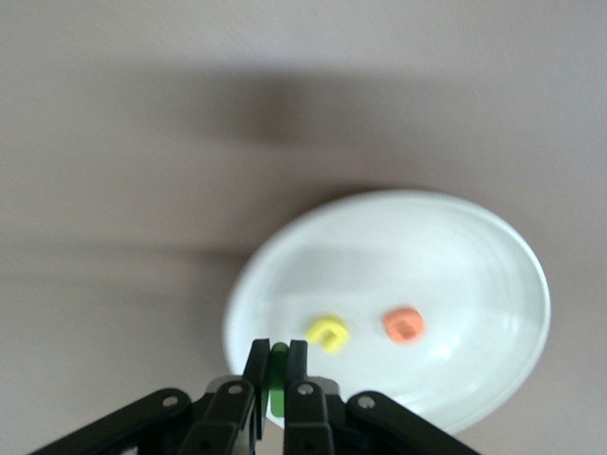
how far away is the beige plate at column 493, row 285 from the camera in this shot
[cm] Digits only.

23.5

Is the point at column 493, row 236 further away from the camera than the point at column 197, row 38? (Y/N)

Y

